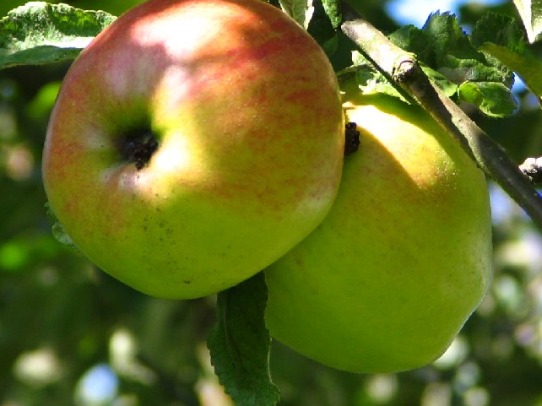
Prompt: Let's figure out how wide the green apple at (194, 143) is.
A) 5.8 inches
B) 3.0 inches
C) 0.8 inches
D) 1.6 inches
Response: B) 3.0 inches

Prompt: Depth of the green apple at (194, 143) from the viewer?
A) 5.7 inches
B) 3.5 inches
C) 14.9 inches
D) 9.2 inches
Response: C) 14.9 inches

